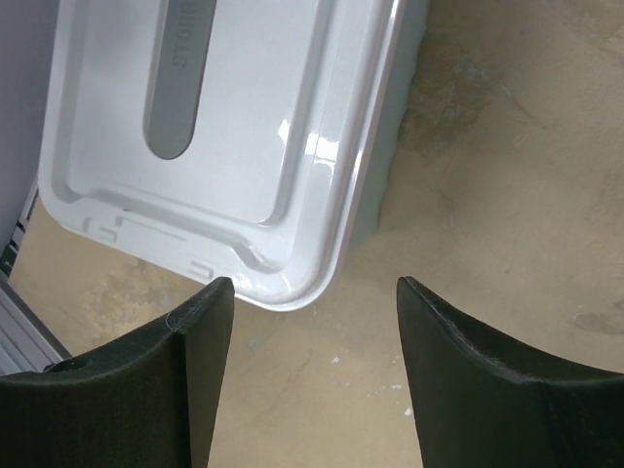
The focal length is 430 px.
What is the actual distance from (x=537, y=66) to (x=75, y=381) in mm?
327

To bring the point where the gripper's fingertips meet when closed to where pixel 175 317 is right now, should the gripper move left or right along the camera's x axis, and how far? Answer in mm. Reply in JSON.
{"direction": "left", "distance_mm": 34}

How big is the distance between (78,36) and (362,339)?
289 millimetres

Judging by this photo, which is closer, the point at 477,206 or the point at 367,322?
the point at 477,206

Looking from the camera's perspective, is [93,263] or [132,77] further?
[93,263]

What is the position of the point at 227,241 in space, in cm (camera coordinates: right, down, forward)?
(-4.3, 0.4, 21.6)

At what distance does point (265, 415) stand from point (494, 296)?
234mm

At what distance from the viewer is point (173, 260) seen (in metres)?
0.23

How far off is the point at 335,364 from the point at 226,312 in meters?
0.25

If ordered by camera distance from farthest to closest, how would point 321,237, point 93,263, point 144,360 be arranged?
1. point 93,263
2. point 321,237
3. point 144,360

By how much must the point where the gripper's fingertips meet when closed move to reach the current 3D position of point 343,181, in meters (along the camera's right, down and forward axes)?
(0.014, -0.041, 0.044)

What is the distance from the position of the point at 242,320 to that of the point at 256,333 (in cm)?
2.0

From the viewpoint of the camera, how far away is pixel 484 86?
0.992 feet

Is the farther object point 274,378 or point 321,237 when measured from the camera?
point 274,378

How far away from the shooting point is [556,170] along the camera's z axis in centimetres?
28.5

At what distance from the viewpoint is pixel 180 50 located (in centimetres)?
22.1

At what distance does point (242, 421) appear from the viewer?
1.332 feet

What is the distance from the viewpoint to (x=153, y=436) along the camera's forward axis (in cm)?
7.7

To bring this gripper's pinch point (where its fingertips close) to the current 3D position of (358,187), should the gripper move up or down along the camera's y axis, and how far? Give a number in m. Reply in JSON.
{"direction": "up", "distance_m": 0.039}

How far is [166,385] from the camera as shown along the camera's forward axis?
0.08 metres

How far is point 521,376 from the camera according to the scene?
62 mm

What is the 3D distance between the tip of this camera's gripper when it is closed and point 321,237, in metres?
0.05

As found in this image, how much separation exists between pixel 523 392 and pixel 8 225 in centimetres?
68.4

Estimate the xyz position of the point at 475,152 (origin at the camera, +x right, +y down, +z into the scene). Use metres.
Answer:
(0.119, -0.059, 0.307)

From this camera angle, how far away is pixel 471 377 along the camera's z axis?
7.6cm

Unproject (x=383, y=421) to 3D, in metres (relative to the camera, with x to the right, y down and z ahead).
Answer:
(0.059, 0.155, 0.346)

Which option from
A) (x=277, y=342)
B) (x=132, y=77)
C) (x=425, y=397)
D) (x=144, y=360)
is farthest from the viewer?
(x=277, y=342)
